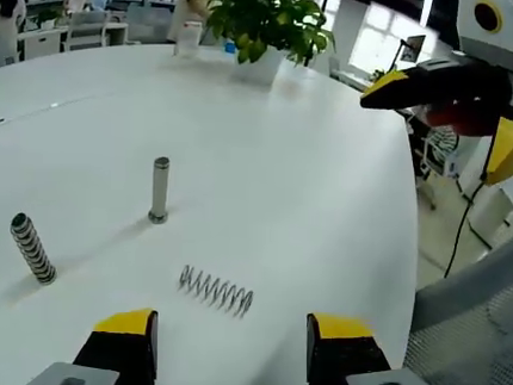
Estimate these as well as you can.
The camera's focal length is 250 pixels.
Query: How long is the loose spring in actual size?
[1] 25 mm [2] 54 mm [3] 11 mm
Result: 2
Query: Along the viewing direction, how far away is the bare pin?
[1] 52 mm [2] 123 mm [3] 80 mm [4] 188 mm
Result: 4
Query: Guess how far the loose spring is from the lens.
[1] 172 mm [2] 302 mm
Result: 1
